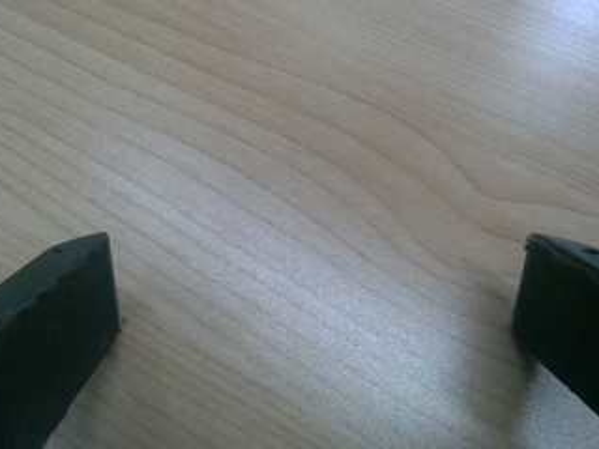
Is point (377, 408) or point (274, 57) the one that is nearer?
point (377, 408)

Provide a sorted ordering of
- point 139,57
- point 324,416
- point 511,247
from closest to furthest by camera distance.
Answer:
point 324,416
point 511,247
point 139,57

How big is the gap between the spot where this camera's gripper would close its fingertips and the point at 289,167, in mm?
24

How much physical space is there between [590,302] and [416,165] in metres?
0.06

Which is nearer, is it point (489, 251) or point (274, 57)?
point (489, 251)

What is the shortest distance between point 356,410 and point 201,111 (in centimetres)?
9.3

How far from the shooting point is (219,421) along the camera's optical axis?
0.09m

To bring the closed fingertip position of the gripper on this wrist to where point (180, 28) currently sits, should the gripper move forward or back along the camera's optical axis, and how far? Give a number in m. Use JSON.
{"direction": "forward", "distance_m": 0.026}

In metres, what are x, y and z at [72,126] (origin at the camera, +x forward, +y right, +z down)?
(0.119, -0.069, -0.030)

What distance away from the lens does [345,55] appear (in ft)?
0.45

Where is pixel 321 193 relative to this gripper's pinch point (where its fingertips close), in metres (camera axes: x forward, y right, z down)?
(0.000, 0.003, -0.015)

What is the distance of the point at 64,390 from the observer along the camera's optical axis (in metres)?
0.07

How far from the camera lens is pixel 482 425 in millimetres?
90

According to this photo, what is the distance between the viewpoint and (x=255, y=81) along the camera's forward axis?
0.13 metres

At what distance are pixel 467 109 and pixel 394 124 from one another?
24 mm

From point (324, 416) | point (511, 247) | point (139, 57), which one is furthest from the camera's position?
point (139, 57)

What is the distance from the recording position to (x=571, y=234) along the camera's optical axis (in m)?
0.11

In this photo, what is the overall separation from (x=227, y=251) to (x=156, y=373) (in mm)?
33

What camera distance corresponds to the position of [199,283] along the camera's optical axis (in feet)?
0.33

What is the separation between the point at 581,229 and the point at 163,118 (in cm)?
12.2

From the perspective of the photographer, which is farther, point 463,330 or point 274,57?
point 274,57

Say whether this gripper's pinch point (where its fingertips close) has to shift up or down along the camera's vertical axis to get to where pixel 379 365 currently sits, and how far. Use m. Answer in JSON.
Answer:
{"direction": "down", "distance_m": 0.026}

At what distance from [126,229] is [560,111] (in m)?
0.14

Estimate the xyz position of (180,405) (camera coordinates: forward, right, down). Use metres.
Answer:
(0.088, -0.026, 0.040)

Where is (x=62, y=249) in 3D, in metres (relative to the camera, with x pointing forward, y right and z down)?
(0.072, -0.043, 0.005)

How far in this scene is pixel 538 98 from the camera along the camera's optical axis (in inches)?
5.22

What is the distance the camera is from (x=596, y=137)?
0.415 feet
